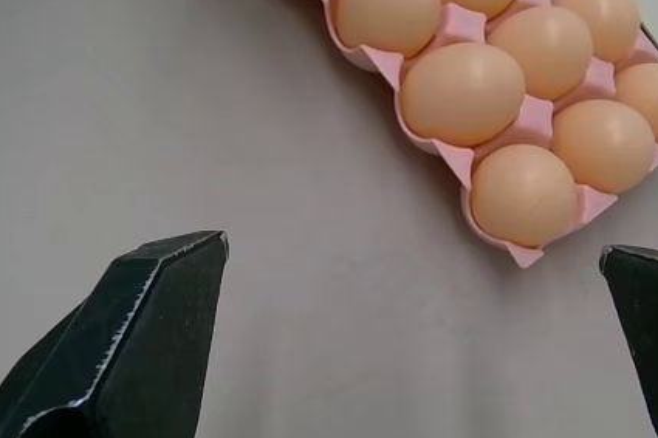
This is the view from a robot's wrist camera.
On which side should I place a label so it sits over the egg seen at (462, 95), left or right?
right

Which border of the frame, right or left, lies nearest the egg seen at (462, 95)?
right

